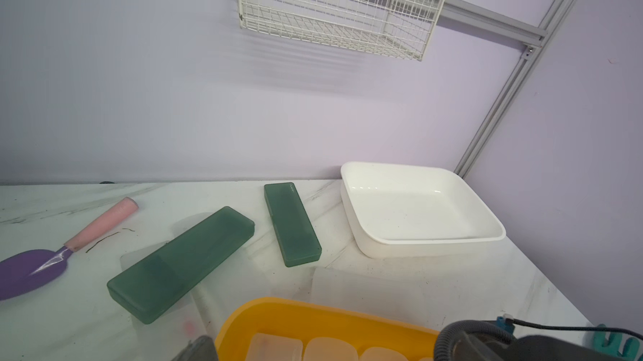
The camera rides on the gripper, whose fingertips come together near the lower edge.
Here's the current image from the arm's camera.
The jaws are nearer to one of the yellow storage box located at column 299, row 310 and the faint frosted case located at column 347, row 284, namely the yellow storage box.
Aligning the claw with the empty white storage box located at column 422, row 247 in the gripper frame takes 156 mm right and 177 mm down.
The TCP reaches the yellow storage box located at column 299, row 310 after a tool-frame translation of 53 mm left, 160 mm down and 165 mm forward.
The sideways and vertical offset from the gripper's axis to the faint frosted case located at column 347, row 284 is 11 mm right and 198 mm down.
